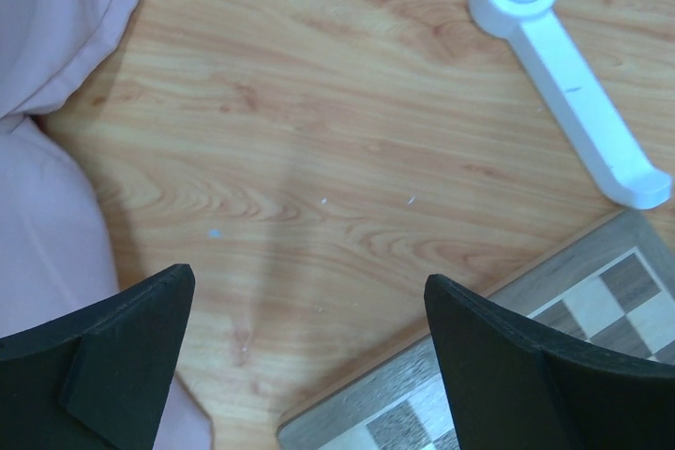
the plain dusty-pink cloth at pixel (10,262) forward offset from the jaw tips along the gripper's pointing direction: 4.9 cm.
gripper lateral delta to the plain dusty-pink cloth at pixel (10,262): Left by 17.3 cm.
